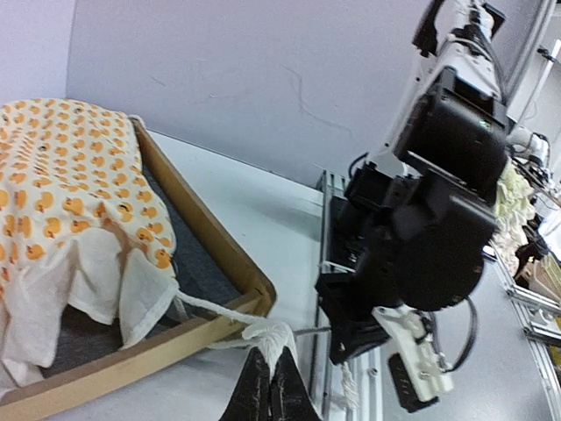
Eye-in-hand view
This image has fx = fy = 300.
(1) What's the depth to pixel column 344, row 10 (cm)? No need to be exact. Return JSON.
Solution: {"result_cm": 50}
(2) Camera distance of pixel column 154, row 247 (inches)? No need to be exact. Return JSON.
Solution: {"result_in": 9}
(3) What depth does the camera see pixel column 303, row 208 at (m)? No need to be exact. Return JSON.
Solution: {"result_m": 0.59}
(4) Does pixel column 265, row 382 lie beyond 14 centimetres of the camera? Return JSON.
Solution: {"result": false}
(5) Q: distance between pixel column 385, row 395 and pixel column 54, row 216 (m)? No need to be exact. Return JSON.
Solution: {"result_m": 0.38}
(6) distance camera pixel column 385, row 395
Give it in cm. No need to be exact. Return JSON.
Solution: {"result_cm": 29}
